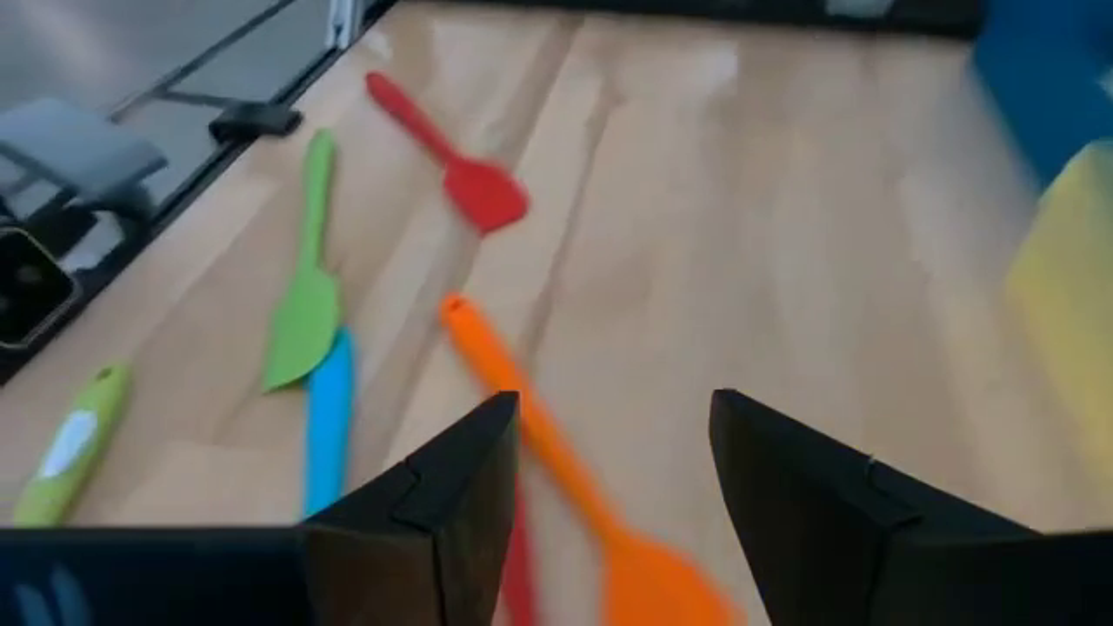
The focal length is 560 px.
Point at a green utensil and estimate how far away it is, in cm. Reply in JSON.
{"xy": [53, 489], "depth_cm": 21.2}
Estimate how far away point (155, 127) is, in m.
0.387
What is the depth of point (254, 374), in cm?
25.1
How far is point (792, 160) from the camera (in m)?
0.353
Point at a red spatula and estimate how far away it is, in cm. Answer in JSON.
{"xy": [484, 192], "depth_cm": 33.2}
